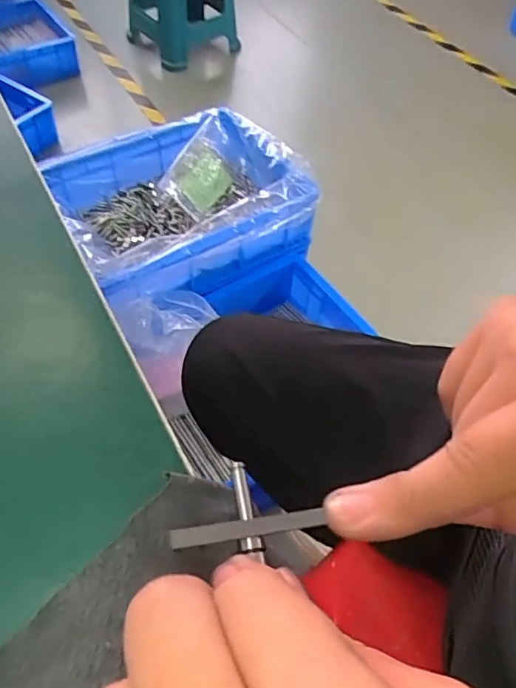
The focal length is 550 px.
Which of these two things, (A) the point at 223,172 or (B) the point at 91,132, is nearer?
(A) the point at 223,172

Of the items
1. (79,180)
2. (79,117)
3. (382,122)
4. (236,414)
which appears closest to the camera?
(236,414)

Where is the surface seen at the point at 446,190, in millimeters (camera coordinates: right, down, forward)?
(572, -464, 1658)

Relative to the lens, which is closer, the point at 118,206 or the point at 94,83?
the point at 118,206

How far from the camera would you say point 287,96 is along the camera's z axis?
1.734 meters

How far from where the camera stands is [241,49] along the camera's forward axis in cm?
160.6

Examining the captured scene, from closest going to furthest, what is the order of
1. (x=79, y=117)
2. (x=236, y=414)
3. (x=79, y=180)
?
(x=236, y=414), (x=79, y=180), (x=79, y=117)

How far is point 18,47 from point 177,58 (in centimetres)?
40.6

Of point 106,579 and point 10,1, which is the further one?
point 10,1

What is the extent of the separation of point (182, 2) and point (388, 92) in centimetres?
65.7

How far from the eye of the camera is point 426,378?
1.421 ft

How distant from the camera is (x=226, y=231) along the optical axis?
815mm

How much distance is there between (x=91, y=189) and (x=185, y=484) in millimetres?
859

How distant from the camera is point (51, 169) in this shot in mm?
876

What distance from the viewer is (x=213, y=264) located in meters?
0.886

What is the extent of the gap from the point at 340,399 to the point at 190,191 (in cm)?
59.0

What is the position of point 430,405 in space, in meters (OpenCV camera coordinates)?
(0.133, 0.048, 0.422)

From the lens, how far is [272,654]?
0.095m

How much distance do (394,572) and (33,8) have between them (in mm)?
1572

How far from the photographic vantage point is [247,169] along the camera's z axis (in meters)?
0.988

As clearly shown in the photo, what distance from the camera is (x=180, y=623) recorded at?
0.103 m

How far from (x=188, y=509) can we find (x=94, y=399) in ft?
1.941

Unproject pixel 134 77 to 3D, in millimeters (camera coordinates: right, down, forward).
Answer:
(-329, -712, 1464)
